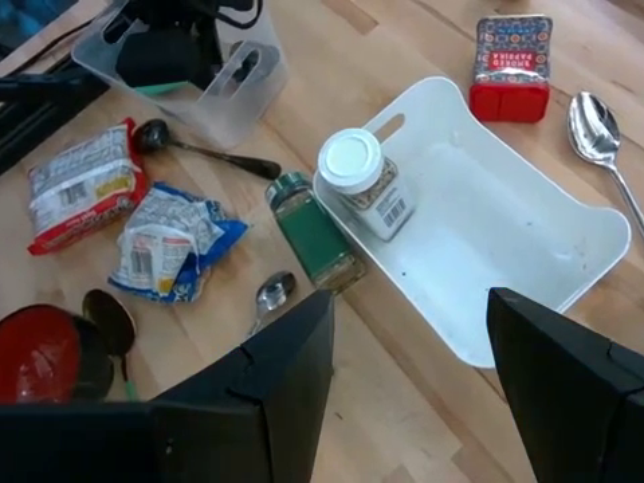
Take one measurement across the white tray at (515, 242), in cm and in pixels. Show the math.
Actual span ~ 20.9 cm
Edges: (382, 111), (562, 310)
Span in pixels = sqrt((562 - 382)**2 + (310 - 111)**2) = 268 px
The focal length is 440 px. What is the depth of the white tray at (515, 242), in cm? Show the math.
Distance = focal length * actual span / span in pixels = 440 * 20.9 / 268 = 34.3 cm
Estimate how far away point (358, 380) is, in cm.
35.4
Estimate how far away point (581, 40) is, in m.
0.42
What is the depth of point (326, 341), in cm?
9.2
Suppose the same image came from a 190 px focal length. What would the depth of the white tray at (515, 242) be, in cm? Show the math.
Distance = focal length * actual span / span in pixels = 190 * 20.9 / 268 = 14.8 cm
